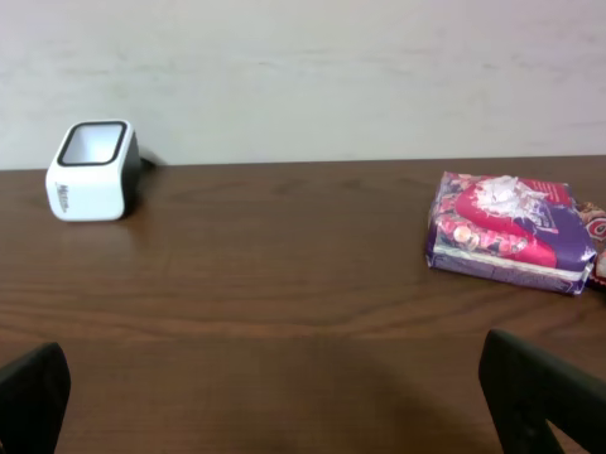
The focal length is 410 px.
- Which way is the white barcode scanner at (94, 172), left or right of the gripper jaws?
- left
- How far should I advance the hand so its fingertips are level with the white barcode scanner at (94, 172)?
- roughly 35.8 cm
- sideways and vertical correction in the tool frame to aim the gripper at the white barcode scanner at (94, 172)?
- left: 19.0 cm, then down: 6.2 cm
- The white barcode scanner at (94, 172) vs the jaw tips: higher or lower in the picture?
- higher
